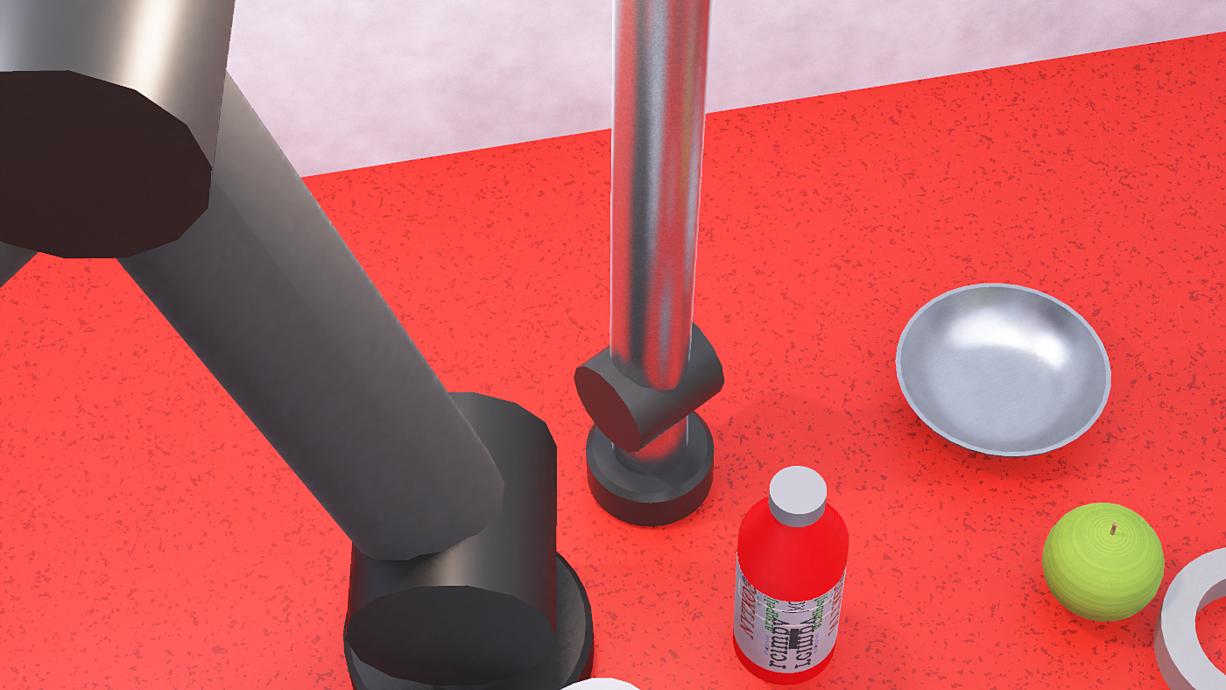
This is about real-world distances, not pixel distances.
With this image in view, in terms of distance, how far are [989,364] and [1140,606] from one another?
0.668 feet

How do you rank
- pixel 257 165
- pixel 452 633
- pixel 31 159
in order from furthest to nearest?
pixel 452 633, pixel 257 165, pixel 31 159

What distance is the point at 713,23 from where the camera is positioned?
1.414 meters

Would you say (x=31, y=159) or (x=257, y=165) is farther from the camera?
(x=257, y=165)

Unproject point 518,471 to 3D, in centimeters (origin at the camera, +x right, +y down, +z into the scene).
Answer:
(-4.9, 6.6, 110.7)

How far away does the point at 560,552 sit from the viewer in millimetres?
1274

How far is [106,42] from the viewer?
76.9 cm

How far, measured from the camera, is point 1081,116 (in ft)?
4.839

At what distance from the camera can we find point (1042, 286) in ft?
4.549

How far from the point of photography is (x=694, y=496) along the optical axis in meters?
1.271

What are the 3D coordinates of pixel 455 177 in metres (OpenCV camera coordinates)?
(-0.108, -0.116, 1.453)

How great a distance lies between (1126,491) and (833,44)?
0.375 meters

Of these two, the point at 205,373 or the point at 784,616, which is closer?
the point at 784,616

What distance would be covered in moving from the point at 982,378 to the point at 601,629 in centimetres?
29.9

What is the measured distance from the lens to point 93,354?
1.369 m

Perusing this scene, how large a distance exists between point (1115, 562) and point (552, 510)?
0.325 metres

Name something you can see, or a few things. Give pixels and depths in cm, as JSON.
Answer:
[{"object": "bowl", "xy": [1003, 369], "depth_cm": 134.2}]

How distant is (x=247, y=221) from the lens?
2.857 feet
